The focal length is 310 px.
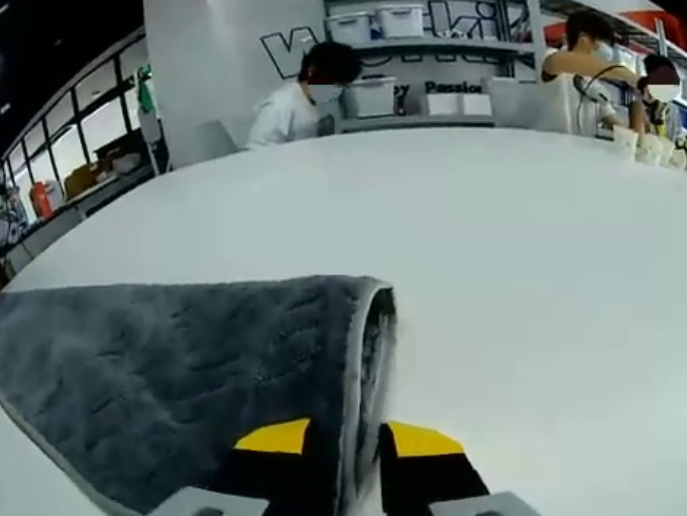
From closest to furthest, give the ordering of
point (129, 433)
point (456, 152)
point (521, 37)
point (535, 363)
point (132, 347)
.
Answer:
1. point (129, 433)
2. point (535, 363)
3. point (132, 347)
4. point (456, 152)
5. point (521, 37)

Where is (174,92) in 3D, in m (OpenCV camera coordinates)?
(-1.505, -1.497, 2.172)

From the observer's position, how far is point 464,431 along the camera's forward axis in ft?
0.379

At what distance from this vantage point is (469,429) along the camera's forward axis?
116 millimetres

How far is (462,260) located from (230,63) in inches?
108.85

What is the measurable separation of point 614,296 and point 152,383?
315 millimetres

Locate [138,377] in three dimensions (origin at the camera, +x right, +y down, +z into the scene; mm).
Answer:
(-123, 69, 144)

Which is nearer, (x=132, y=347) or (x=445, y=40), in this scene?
(x=132, y=347)

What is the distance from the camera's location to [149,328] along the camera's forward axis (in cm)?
17.3

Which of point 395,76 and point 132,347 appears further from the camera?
point 395,76

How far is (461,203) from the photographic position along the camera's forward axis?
1.110ft

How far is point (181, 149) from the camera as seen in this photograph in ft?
7.875

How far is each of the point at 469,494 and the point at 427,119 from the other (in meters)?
2.178

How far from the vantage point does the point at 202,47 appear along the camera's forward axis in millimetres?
2006

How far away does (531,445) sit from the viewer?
0.326ft

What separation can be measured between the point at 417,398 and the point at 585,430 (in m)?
0.090

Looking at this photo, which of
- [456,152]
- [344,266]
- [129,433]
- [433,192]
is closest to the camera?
[129,433]

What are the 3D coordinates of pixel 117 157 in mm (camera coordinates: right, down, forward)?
(-2336, -1082, 2449)

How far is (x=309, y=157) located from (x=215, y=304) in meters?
0.594

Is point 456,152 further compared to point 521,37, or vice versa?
point 521,37

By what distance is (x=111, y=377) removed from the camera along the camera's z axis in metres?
0.142

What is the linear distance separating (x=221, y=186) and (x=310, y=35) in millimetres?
2308

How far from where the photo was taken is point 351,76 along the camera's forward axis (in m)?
1.177
